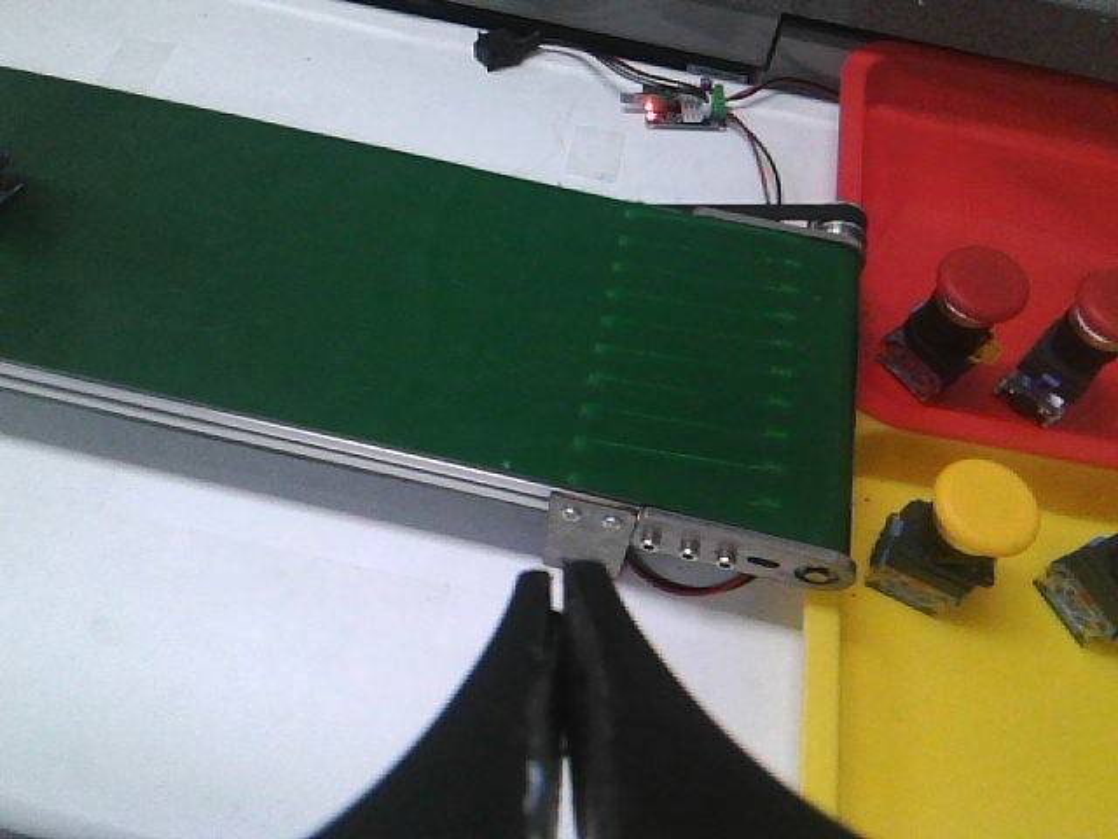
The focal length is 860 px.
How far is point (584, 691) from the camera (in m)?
0.08
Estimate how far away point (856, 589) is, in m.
0.37
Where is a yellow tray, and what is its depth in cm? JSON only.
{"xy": [965, 724], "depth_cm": 34.6}
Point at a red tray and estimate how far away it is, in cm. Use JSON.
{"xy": [965, 149], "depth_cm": 51.3}
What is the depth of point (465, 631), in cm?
35.6
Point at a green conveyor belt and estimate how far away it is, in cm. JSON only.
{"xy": [552, 336], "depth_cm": 34.9}
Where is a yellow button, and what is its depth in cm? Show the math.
Position in the image: (987, 516)
Edges: (933, 508), (1036, 508)
Size in pixels = 1036 - 933 = 103 px
Actual size ≈ 3.6 cm
Depth = focal length * actual size / size in pixels = 860 * 3.6 / 103 = 30.1 cm
